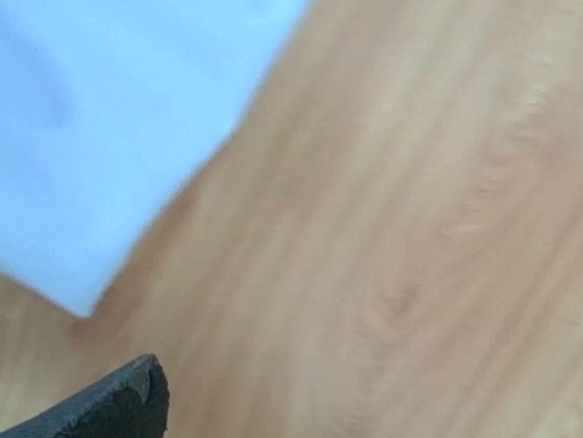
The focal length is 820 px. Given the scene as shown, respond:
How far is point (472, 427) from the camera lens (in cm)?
31.4

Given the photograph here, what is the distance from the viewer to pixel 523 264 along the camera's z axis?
12.12 inches

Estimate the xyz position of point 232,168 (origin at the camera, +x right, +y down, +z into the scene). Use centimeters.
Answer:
(-1.9, -1.7, 28.6)

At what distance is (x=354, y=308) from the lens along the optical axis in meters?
0.299

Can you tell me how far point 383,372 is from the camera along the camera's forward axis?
0.305 metres

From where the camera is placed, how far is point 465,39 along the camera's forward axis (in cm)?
29.3

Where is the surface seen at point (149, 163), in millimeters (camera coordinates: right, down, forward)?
(-43, -17, 262)

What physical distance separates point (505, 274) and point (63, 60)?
0.173m

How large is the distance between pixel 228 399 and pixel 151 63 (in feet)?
0.394

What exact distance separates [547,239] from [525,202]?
0.69 inches

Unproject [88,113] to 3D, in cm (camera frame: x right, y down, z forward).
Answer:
(-6.0, -3.1, 25.6)

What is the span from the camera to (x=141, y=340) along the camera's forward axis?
288 mm

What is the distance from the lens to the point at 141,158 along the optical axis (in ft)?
0.855

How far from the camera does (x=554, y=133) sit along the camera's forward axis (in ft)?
0.996

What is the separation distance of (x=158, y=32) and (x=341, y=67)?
0.211ft

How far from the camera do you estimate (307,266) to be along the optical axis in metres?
0.294

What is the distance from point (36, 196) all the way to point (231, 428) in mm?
108

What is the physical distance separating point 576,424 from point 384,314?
0.099 m
